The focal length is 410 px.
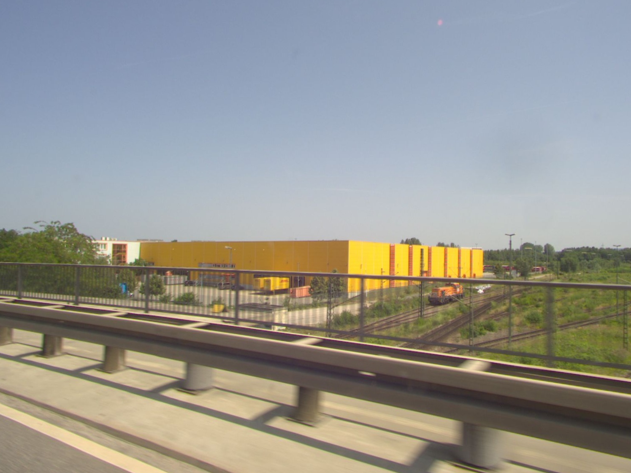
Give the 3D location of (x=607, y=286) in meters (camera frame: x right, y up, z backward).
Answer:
(3.19, -0.52, -4.38)

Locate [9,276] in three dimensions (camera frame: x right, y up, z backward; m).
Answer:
(-8.25, -1.03, -11.57)

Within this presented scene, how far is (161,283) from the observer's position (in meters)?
8.48

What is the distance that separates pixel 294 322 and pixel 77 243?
1179 inches

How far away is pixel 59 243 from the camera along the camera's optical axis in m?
46.0

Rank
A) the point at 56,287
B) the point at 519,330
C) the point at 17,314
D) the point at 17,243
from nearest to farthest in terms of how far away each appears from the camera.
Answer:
the point at 17,314
the point at 56,287
the point at 17,243
the point at 519,330

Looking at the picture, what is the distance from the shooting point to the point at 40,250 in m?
42.9

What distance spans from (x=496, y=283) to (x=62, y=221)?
55.3 metres

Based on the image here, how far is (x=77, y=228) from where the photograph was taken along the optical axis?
51413 mm

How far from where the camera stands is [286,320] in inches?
2138

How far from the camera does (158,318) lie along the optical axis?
826 centimetres

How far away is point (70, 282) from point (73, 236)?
45.1m

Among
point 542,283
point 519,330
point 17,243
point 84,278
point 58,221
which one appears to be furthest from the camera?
point 519,330

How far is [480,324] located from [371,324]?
15.8 metres

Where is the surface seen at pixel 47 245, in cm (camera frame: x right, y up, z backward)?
(-2738, -90, -4380)

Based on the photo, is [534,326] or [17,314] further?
[534,326]

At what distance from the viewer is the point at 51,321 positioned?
16.5ft

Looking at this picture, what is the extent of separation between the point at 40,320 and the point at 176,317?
3.41 metres

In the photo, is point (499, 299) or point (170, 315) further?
point (170, 315)

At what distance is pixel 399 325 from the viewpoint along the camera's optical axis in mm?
61795

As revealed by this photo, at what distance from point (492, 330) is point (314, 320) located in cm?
2627

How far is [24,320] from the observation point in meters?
5.25

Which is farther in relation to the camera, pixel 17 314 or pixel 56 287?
pixel 56 287
